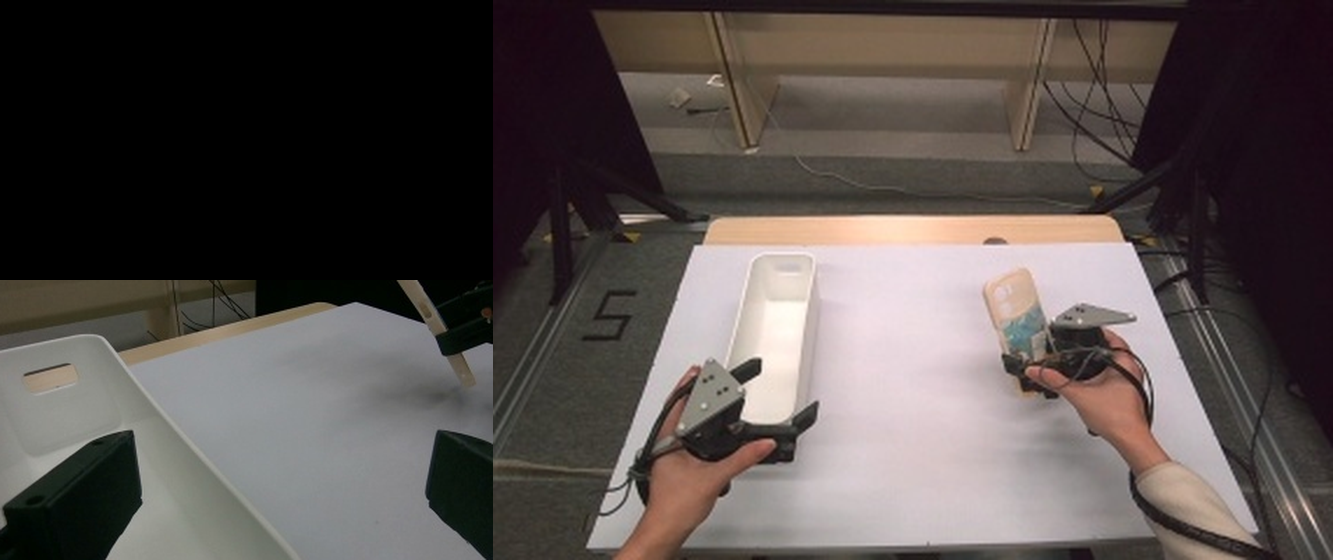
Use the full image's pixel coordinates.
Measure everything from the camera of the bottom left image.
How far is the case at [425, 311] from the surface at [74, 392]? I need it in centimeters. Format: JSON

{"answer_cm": 33.7}

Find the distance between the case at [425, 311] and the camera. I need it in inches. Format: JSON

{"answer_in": 11.1}

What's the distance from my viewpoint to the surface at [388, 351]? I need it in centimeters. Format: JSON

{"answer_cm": 46.7}

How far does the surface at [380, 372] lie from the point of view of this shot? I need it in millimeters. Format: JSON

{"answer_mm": 414}

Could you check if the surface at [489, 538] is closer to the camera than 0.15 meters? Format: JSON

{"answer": true}

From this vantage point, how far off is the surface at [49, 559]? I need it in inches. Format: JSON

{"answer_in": 2.3}

